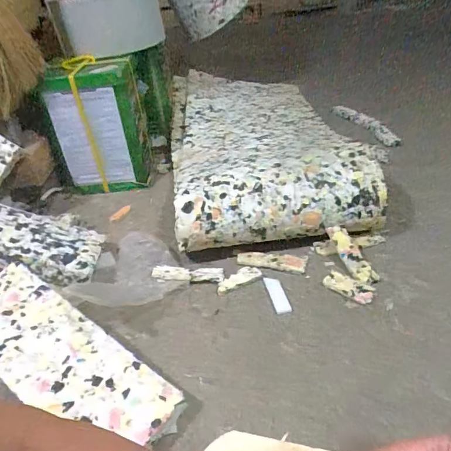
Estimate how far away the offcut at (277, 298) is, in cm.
76.3
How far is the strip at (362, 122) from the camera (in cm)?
139.3
